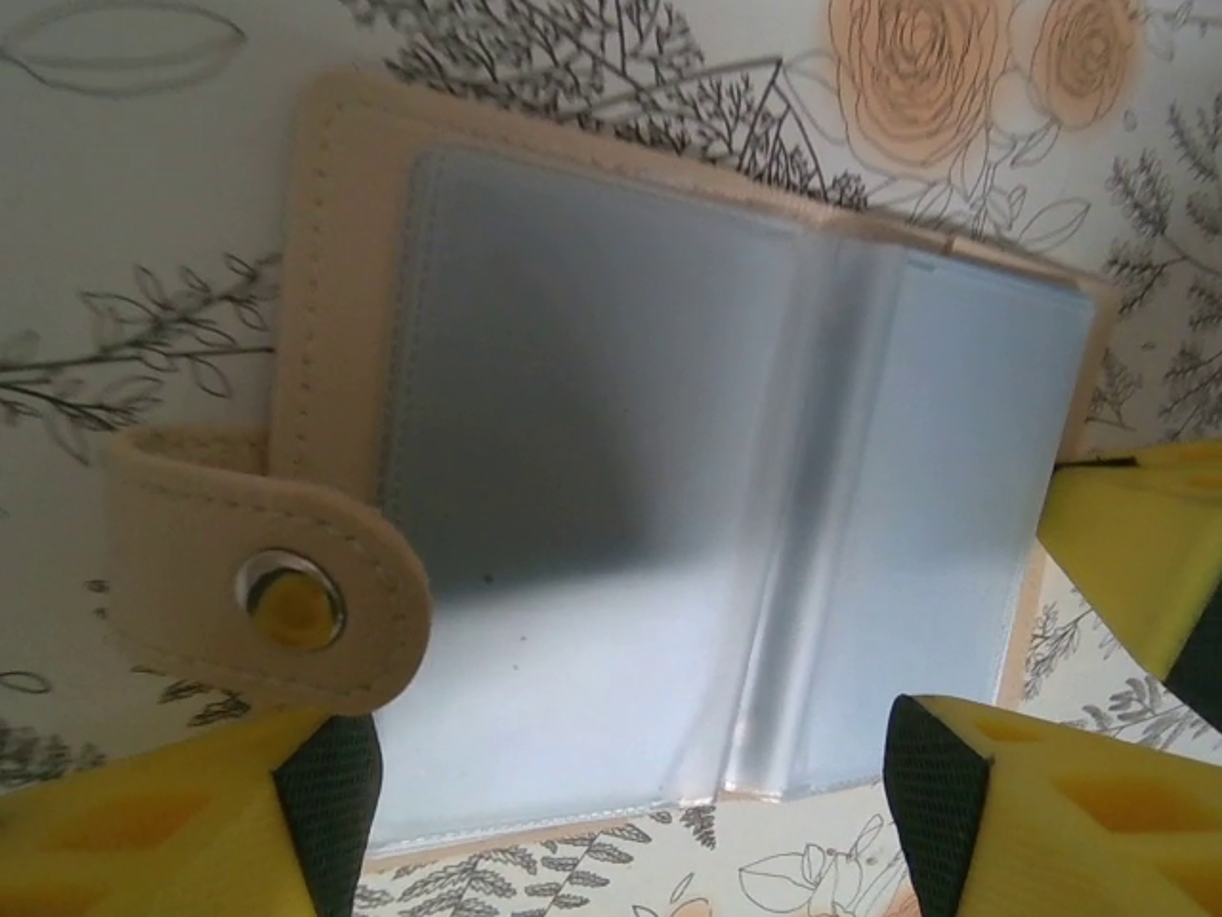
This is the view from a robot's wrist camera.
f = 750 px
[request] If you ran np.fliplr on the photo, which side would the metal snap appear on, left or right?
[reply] right
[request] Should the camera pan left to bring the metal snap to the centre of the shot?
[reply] yes
